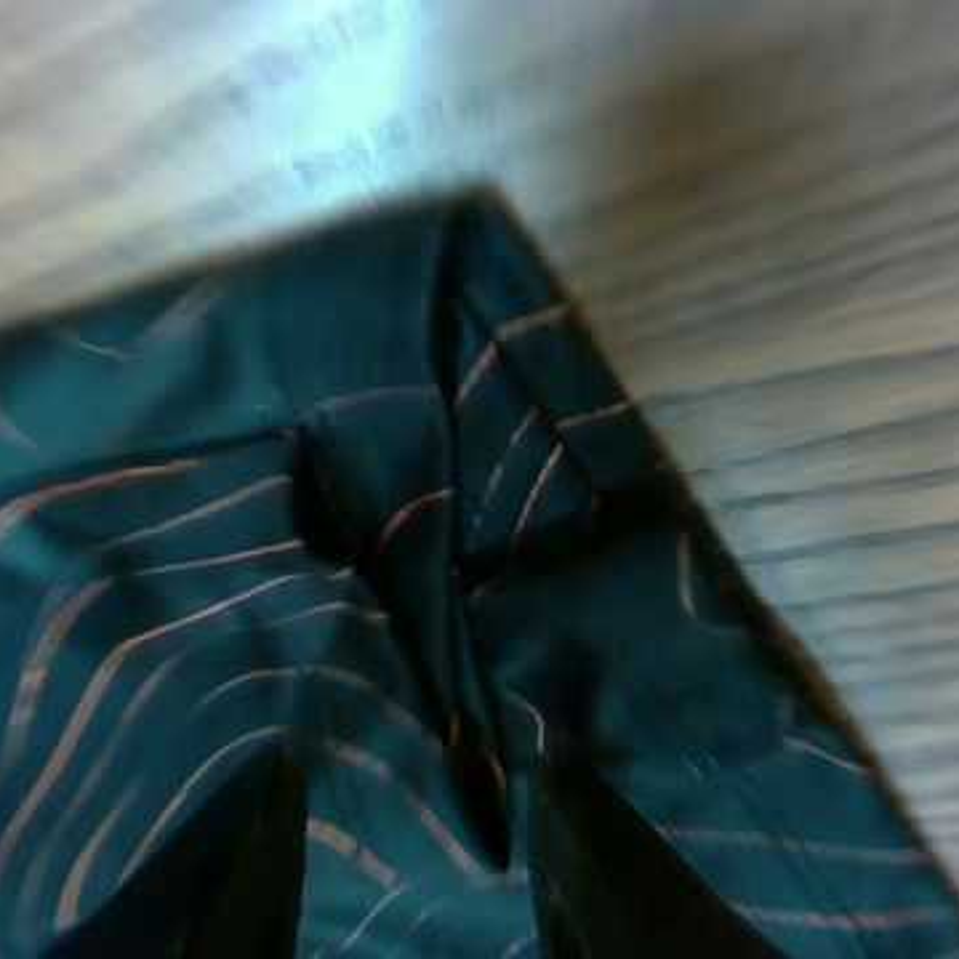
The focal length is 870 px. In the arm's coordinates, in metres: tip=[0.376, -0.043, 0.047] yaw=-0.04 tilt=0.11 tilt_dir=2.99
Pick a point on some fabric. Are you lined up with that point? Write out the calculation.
Fabric: pixel (257, 518)
Going straight down, the gripper lands at: (443, 604)
Error right in the picture: about -0.028 m
Error up in the picture: about 0.012 m
Picture right, in the arm's axes = (cos(yaw), sin(yaw)) = (cos(-0.04), sin(-0.04)) = (0.999, -0.040)
Picture up, in the arm's axes = (-sin(yaw), cos(yaw)) = (0.040, 0.999)
Move = error right * picture right + error up * picture up = -0.028 * (0.999, -0.040) + 0.012 * (0.040, 0.999) = (-0.027, 0.013) m
Goal = tip + move = (0.376, -0.043) + (-0.027, 0.013) = (0.349, -0.030) m
Distance to move = sqrt((-0.027)^2 + 0.013^2) = 0.030 m
Lined up (within 0.02 m)? 0.030 >= 0.02, so no
